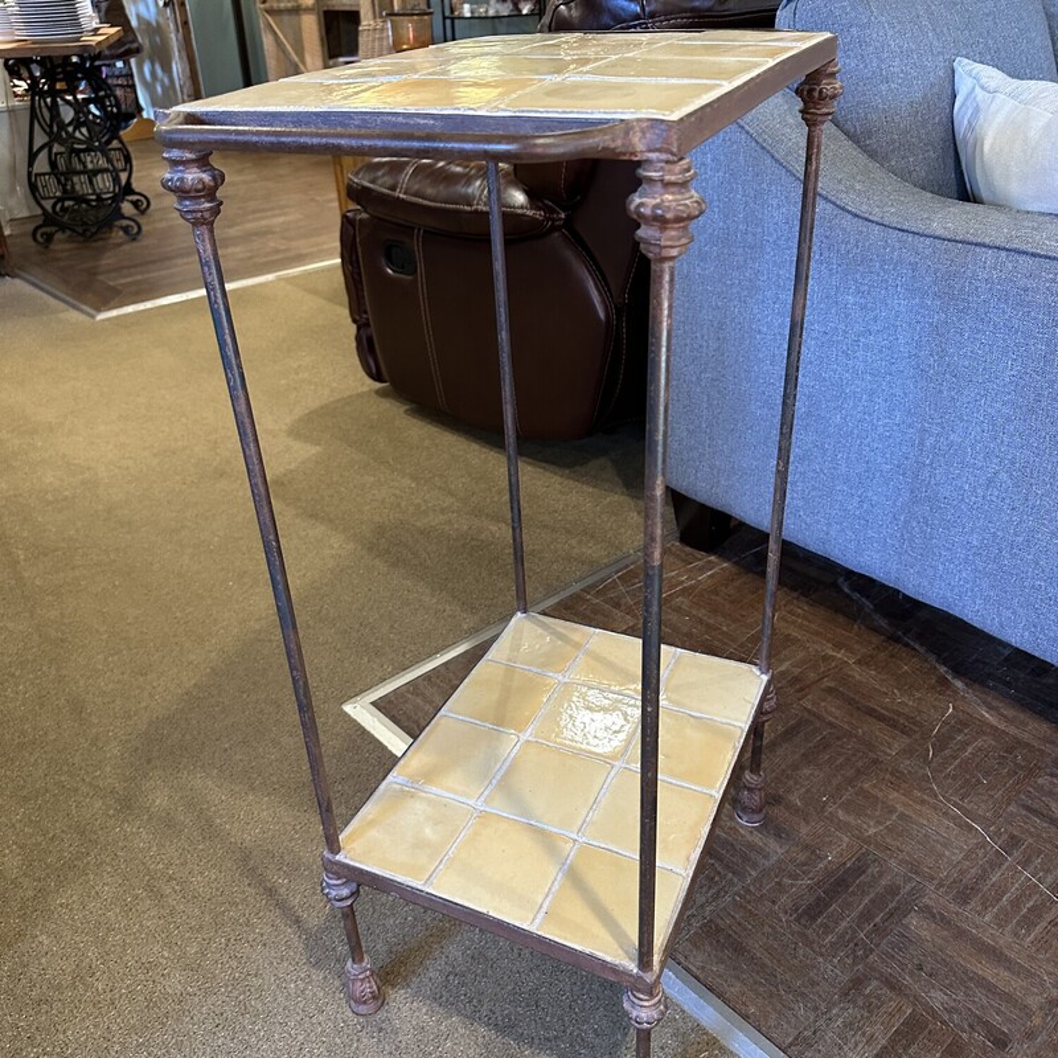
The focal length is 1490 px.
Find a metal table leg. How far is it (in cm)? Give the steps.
Location: (201, 221)
Endpoints: (188, 155), (366, 1008)
Size in pixels = √((366 − 188)² + (1008 − 155)²) = 871 px
Actual size ≈ 66.8 cm
Distance from the camera = focal length × actual size / size in pixels = 1490 × 66.8 / 871 = 114.3 cm
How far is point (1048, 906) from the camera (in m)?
1.48
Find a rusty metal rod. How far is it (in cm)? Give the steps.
Location: (653, 593)
Endpoints: (648, 974), (659, 259)
Size in pixels = √((659 − 648)² + (974 − 259)²) = 715 px
Actual size ≈ 48.7 cm
Distance from the camera = focal length × actual size / size in pixels = 1490 × 48.7 / 715 = 101.5 cm
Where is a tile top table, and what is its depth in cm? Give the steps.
Location: (527, 93)
Endpoints: (172, 119), (833, 56)
Size in pixels = √((833 − 172)² + (119 − 56)²) = 664 px
Actual size ≈ 46.9 cm
Distance from the camera = focal length × actual size / size in pixels = 1490 × 46.9 / 664 = 105.2 cm
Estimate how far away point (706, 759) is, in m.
1.42
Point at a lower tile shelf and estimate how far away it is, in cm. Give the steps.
Location: (557, 788)
Endpoints: (351, 872), (763, 689)
Size in pixels = √((763 − 351)² + (872 − 689)²) = 451 px
Actual size ≈ 42.5 cm
Distance from the camera = focal length × actual size / size in pixels = 1490 × 42.5 / 451 = 140.4 cm
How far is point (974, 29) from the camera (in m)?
1.97
